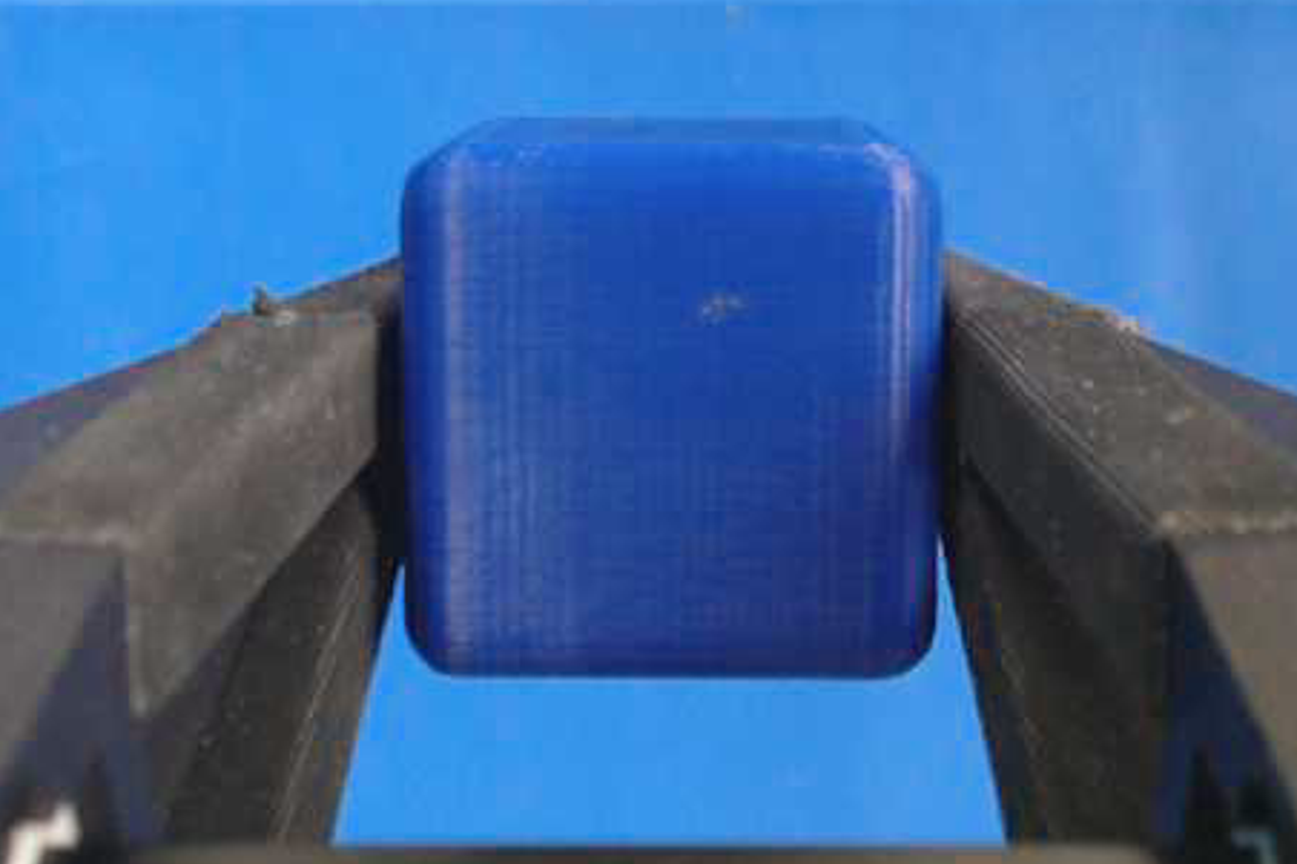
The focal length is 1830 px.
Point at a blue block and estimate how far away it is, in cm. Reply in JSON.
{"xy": [675, 320], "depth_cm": 13.6}
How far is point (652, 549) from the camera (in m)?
0.137
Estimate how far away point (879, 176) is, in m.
0.136
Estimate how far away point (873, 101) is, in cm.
36.7
